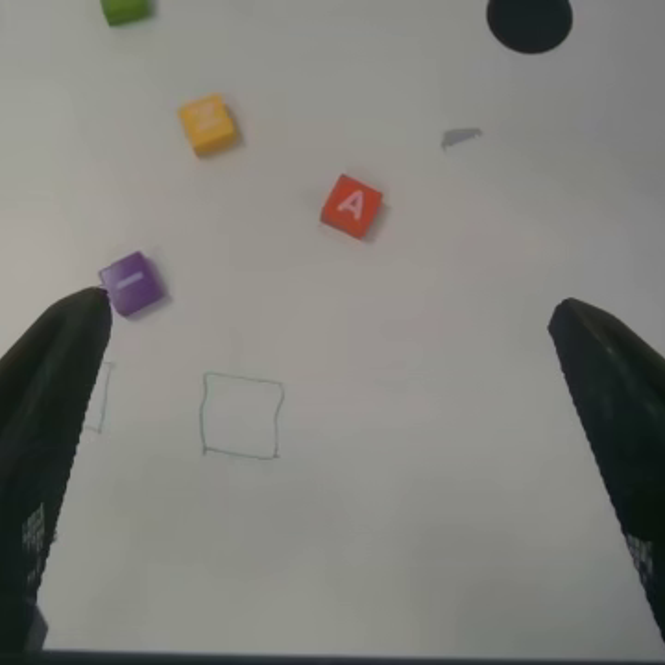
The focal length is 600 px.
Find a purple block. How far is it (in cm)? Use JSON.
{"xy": [130, 276], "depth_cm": 37.2}
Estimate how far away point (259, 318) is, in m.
0.38
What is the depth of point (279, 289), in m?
0.39
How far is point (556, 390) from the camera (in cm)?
37.6
